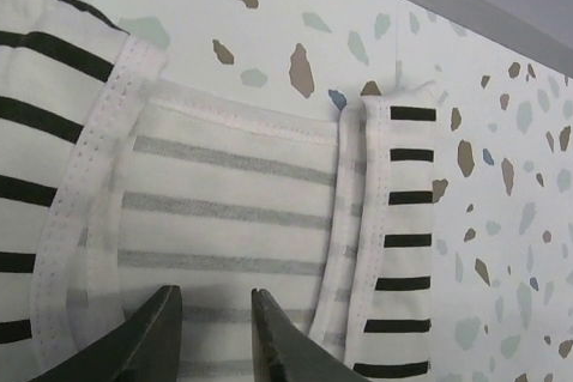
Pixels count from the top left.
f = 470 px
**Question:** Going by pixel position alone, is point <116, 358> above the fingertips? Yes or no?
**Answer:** no

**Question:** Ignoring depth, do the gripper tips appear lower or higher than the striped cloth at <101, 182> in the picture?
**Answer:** lower

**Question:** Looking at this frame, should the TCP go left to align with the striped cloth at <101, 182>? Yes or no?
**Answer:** yes

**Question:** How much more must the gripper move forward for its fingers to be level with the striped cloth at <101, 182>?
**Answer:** approx. 16 mm

